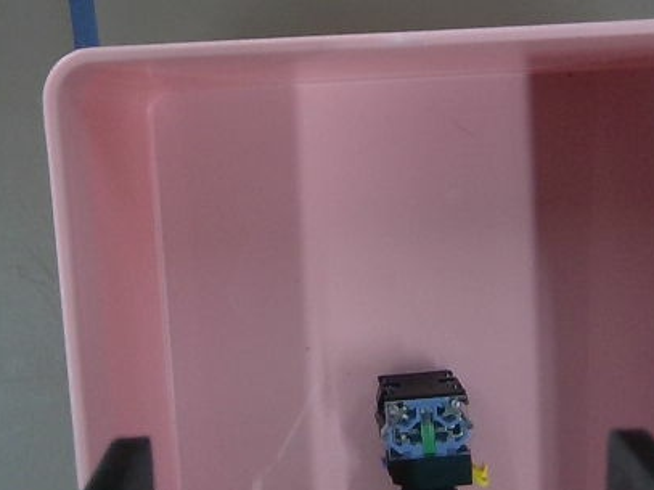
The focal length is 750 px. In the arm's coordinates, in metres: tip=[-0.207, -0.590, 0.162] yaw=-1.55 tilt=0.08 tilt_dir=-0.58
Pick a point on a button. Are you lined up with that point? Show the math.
Button: pixel (426, 453)
Going straight down, the gripper lands at: (336, 306)
Gap right in the image ≈ 0.033 m
Gap up in the image ≈ -0.053 m
Image right, in the arm's axes = (cos(yaw), sin(yaw)) = (cos(-1.55), sin(-1.55)) = (0.021, -1.000)
Image up, in the arm's axes = (-sin(yaw), cos(yaw)) = (1.000, 0.021)
Move = gap right × image right + gap up × image up = 0.033 × (0.021, -1.000) + (-0.053) × (1.000, 0.021) = (-0.052, -0.034) m
Goal = tip + move = (-0.207, -0.590) + (-0.052, -0.034) = (-0.259, -0.624) m
Distance to move = √((-0.052)² + (-0.034)²) = 0.062 m
Lined up (within 0.02 m)? 0.062 ≥ 0.02, so no
